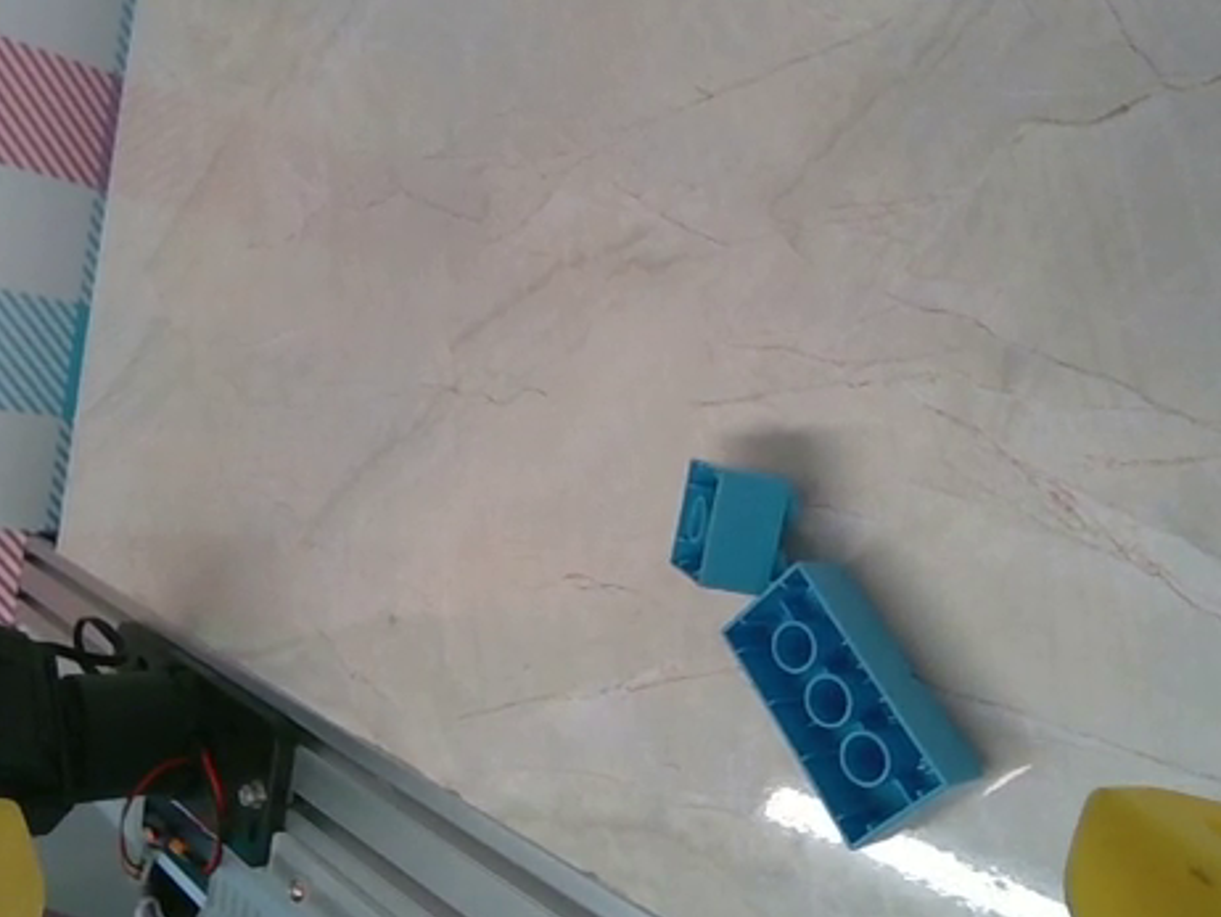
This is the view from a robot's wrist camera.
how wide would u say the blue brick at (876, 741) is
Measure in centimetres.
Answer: Approximately 3.6 centimetres.
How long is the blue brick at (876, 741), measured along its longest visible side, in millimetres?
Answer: Approximately 64 millimetres.
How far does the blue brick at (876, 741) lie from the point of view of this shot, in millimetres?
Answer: Approximately 245 millimetres.
